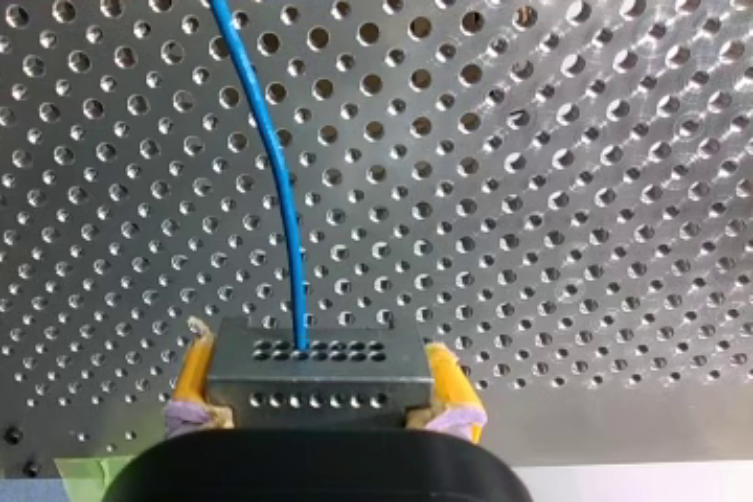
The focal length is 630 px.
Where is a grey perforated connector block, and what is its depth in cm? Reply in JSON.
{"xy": [316, 385], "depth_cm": 11.5}
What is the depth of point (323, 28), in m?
0.251
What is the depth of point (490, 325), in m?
0.326
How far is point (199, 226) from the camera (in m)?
0.303
